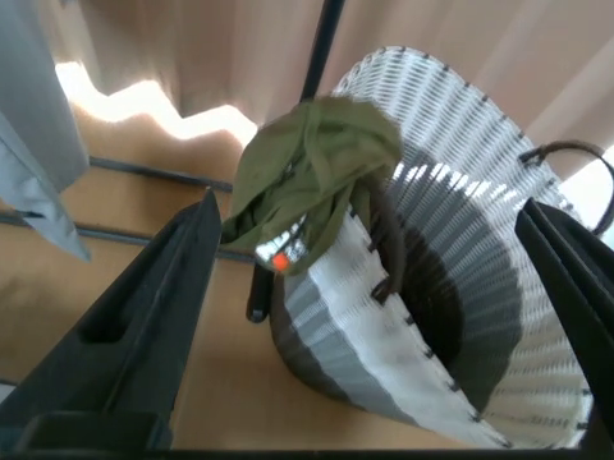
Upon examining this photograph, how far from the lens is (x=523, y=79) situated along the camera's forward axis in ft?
2.610

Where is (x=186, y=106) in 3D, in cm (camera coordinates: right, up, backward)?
(-24.6, 25.3, -87.7)

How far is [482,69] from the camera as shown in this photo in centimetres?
77.7

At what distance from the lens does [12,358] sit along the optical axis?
0.672m

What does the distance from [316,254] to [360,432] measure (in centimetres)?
47.3

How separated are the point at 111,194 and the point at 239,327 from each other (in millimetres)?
344

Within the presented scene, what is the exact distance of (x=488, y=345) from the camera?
0.622m

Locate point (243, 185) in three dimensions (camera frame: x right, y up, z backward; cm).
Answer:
(-6.5, 4.6, -44.2)

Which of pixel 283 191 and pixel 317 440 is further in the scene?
pixel 317 440

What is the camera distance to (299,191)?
38.2cm

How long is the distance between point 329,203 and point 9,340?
601 mm

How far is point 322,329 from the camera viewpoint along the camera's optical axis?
533 millimetres

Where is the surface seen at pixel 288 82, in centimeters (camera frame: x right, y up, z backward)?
(-3.4, 29.1, -82.5)

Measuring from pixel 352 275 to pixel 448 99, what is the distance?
343 mm

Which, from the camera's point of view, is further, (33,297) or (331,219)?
(33,297)

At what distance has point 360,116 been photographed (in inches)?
14.97

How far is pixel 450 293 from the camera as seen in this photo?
0.751m

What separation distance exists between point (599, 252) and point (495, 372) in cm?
51.3

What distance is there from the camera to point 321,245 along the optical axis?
0.411 metres

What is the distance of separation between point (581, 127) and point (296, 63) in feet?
2.091
